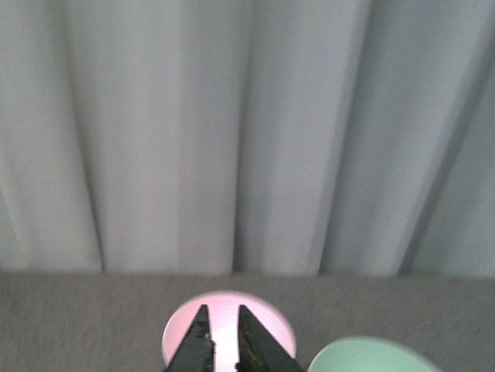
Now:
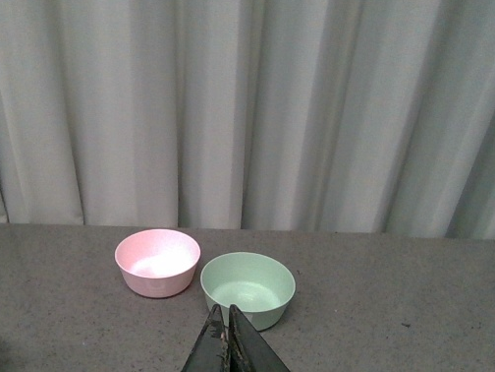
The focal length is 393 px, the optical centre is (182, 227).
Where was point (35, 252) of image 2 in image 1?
[38, 323]
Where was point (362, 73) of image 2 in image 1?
out of view
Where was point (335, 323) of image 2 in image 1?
out of view
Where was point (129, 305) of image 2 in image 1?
out of view
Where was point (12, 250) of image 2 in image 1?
[5, 320]
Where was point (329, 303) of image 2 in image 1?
out of view
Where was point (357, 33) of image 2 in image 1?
out of view
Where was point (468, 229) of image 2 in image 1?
out of view
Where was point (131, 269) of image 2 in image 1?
hidden
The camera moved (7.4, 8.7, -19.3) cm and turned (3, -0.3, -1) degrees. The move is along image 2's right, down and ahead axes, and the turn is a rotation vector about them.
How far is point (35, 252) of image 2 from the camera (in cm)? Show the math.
In image 1: (38, 323)
Lens distortion: small
With the camera's turn undone = (38, 323) rotated by (-3, 0.3, 1) degrees = (36, 342)
Shift in y = 342 - 252 = 90 px
Pixels from centre = 342 - 227 = 115 px
Depth = (focal length * move down - pixels from centre * move ahead) / shift = (393 * 8.7 - 115 * (-19.3)) / 90 = (3419.1 - (-2219.5)) / 90 = 5638.6 / 90 = 62.7 cm
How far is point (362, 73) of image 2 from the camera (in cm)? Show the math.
In image 1: out of view, so can't triangulate
Estimated depth ~ 59.0 cm
